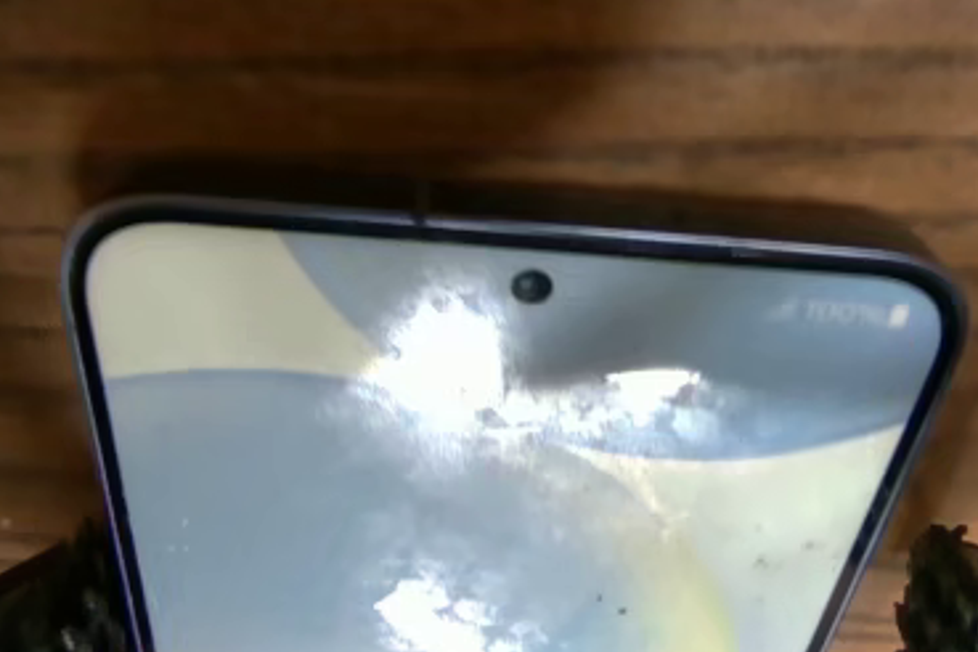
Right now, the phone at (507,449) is 0.022 m from the gripper tips.
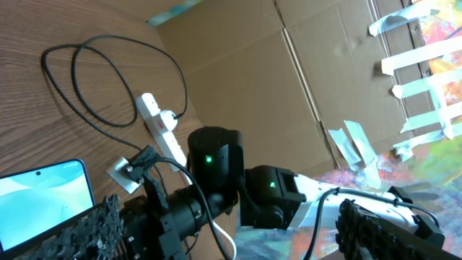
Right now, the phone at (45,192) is 0.286 m from the gripper tips.
